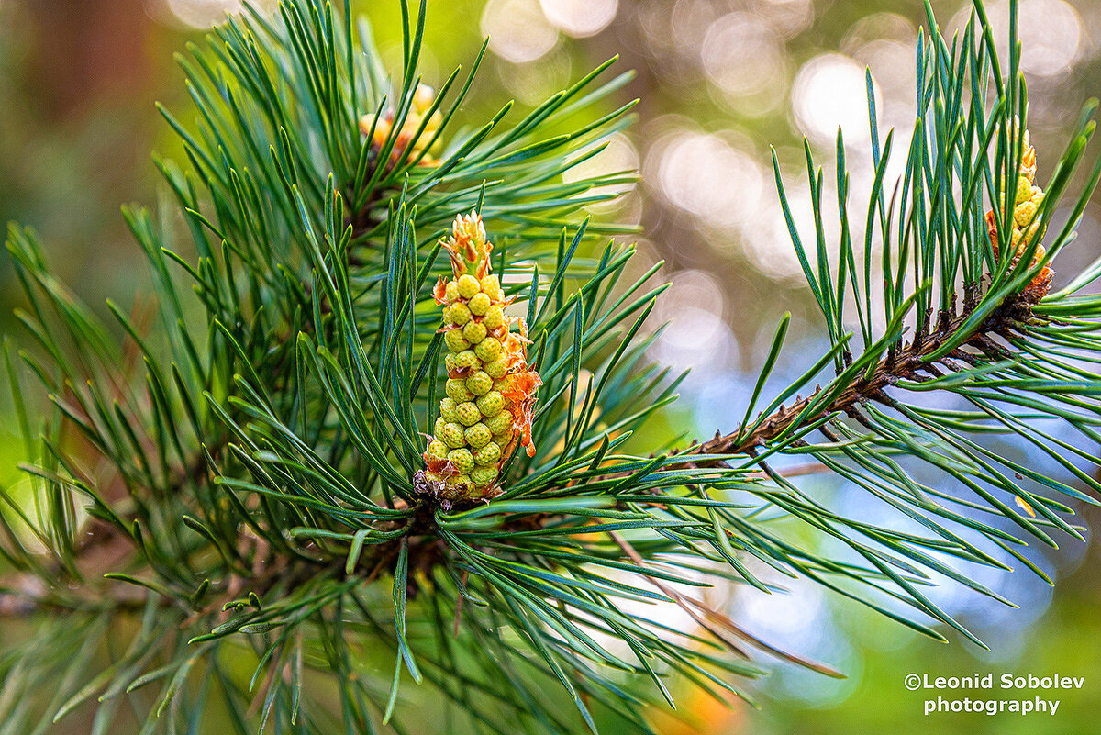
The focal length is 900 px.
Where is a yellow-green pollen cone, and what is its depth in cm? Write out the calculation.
Pixel: (478, 374)
Endpoints: (478, 216), (478, 499)
Size in the image = 499 − 216 = 283 px
Physical size ≈ 3.7 cm
Distance = focal length × physical size ÷ size in the image = 900 × 3.7 ÷ 283 = 11.8 cm
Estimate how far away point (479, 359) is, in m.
0.115
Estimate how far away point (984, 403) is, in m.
0.126
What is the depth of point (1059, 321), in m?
0.125
